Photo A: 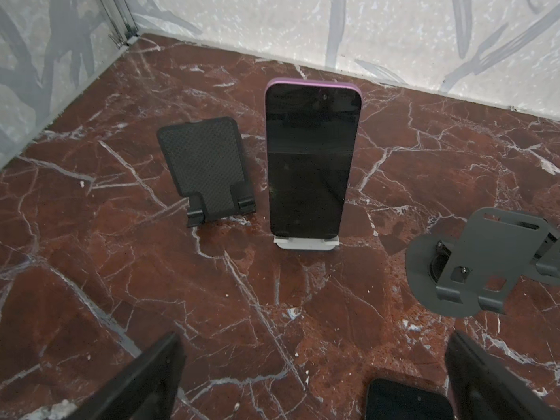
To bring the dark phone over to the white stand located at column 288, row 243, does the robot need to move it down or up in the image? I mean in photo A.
up

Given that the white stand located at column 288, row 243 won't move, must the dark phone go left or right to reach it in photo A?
left

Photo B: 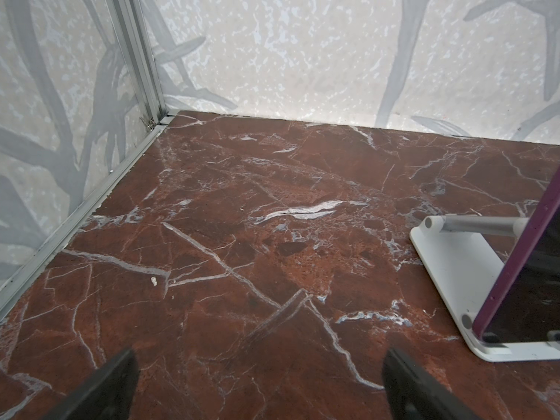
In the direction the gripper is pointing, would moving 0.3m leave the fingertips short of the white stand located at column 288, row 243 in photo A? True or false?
false

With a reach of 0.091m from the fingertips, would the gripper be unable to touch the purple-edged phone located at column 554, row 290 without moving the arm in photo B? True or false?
true

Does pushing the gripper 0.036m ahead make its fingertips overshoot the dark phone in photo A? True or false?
false

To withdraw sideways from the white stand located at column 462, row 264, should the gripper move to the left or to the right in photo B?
left

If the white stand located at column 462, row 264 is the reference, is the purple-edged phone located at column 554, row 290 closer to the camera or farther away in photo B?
closer

